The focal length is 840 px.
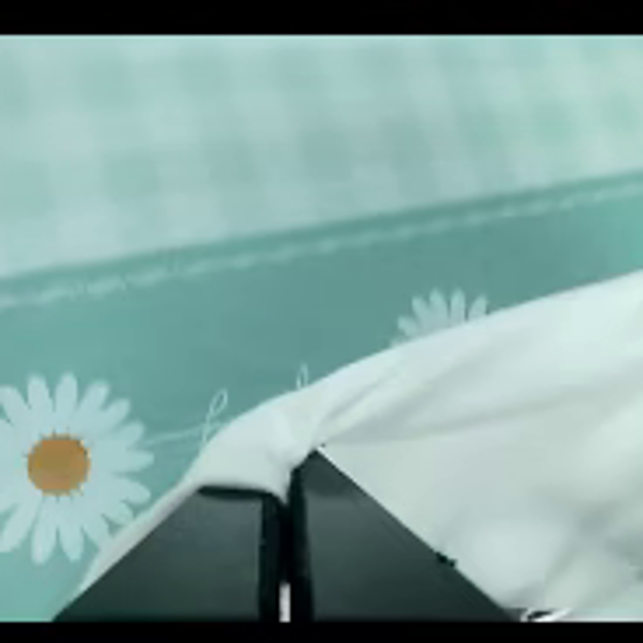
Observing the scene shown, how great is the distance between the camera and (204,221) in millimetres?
611

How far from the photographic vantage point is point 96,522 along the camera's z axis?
1.718 ft

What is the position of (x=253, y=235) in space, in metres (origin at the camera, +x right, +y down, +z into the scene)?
(-0.051, -0.063, 0.623)

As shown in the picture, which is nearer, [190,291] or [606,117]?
[190,291]

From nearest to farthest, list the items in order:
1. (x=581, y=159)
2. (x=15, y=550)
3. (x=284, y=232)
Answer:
(x=15, y=550)
(x=284, y=232)
(x=581, y=159)

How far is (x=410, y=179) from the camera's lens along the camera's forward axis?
690mm

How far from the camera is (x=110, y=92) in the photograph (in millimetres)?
612

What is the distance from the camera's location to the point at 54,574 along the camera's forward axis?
1.670ft

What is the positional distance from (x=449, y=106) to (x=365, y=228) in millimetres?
148

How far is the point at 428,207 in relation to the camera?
2.261 ft

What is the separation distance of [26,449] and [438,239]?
1.170 ft

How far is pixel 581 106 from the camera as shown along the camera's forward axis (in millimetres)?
783

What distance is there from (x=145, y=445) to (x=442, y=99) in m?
0.39

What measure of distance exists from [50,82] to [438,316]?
1.108 ft

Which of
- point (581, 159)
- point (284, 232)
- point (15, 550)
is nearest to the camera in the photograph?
point (15, 550)

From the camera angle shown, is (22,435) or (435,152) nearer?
(22,435)

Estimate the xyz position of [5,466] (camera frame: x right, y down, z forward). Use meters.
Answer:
(-0.196, 0.090, 0.511)

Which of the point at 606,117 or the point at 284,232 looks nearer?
the point at 284,232

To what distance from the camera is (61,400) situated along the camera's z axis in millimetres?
536

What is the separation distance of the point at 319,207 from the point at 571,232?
0.776ft

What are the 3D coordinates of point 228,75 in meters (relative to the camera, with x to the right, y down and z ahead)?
(-0.072, -0.191, 0.654)

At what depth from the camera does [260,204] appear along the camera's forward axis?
0.63 m

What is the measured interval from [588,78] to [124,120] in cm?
44.1
